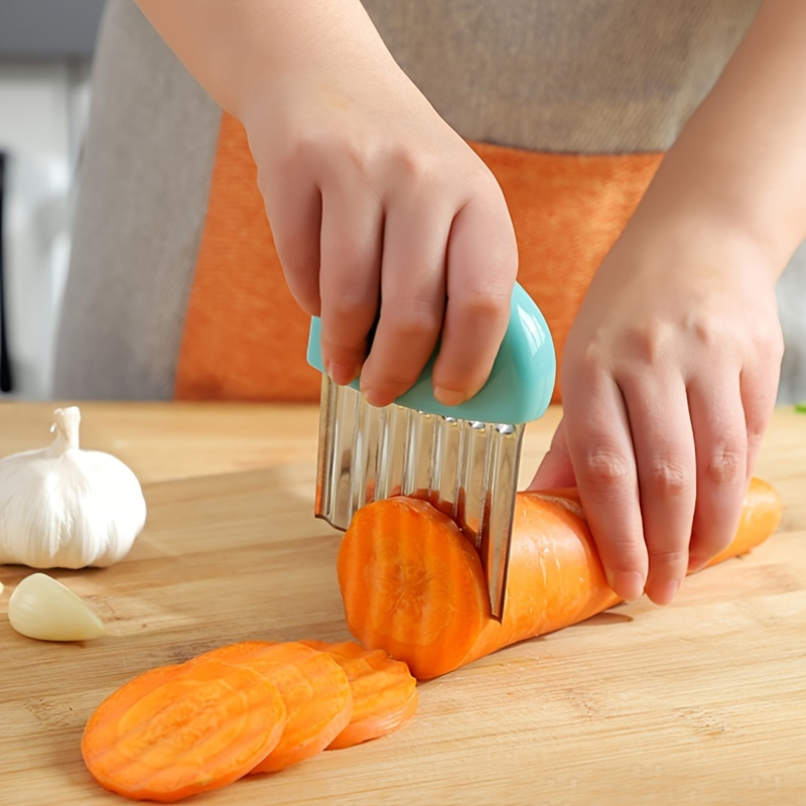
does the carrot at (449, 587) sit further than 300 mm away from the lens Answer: Yes
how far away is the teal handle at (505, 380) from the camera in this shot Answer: 535 mm
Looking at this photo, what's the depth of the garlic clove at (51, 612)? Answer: 597 mm
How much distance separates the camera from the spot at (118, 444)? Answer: 800 mm
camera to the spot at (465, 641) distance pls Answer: 579 mm
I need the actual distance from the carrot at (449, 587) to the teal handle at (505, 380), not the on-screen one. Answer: 85 mm
